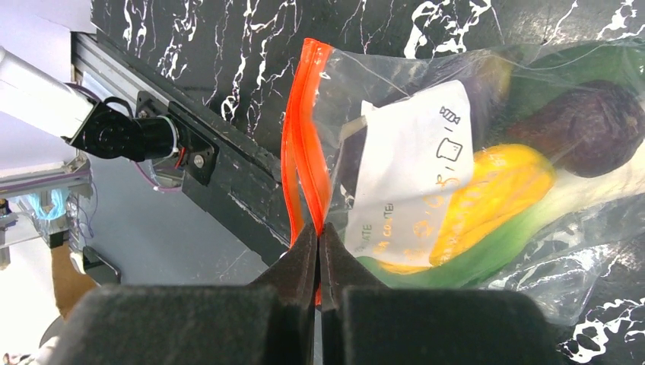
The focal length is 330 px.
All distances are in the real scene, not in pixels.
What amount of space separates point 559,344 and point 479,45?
266mm

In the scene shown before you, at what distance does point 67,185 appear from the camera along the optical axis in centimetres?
71.3

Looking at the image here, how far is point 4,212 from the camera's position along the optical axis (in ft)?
2.693

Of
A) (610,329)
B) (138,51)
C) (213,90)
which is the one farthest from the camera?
(138,51)

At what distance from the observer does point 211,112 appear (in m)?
0.464

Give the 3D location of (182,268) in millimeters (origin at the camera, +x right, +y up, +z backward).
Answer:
(-253, -148, -592)

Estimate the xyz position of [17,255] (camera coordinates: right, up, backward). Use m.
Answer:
(-1.080, -0.245, -1.155)

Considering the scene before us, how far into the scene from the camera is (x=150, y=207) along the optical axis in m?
0.612

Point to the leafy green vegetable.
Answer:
(471, 262)

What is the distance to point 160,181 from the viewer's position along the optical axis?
0.571 metres

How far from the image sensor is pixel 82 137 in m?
0.389

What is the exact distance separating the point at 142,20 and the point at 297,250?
1.809 feet

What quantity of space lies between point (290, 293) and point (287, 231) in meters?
0.362

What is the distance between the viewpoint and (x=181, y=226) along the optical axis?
1.860 feet

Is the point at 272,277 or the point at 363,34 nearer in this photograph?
the point at 272,277

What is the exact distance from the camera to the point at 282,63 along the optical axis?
37.8 centimetres

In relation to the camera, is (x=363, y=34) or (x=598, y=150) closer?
(x=598, y=150)

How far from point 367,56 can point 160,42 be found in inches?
13.67
